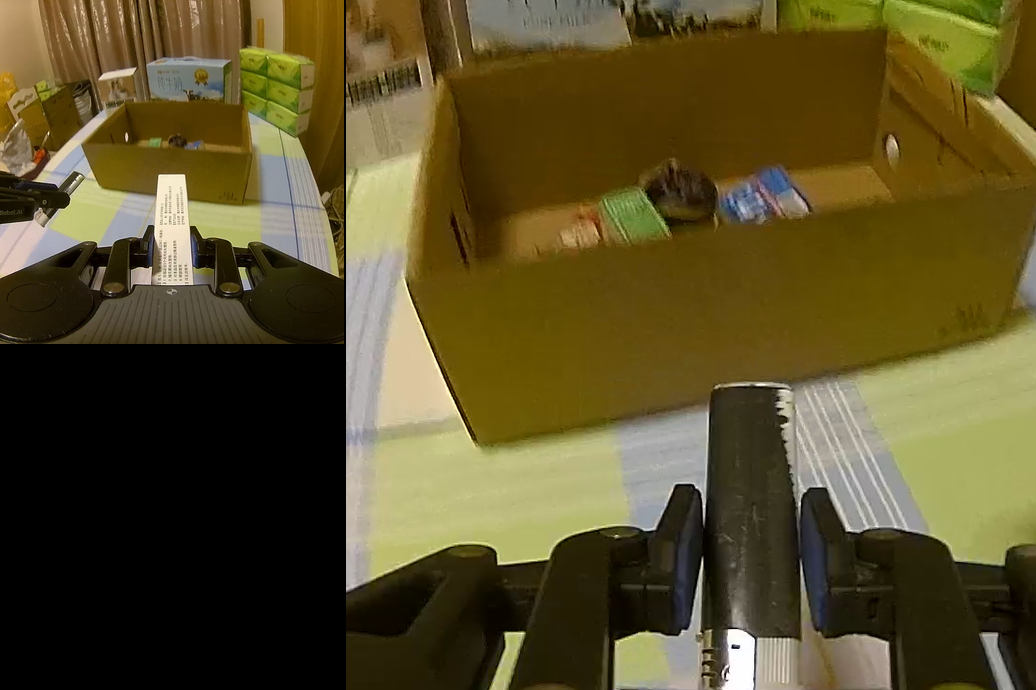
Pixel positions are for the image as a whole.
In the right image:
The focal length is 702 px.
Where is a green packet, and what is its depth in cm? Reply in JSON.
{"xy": [633, 213], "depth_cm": 42.8}
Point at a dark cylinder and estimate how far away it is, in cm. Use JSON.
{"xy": [752, 515], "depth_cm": 15.1}
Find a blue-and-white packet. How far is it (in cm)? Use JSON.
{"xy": [769, 197], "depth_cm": 45.2}
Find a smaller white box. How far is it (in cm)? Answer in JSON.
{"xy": [346, 56], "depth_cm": 47.7}
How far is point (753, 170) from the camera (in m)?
0.545
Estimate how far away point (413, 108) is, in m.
0.543
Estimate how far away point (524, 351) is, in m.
0.324
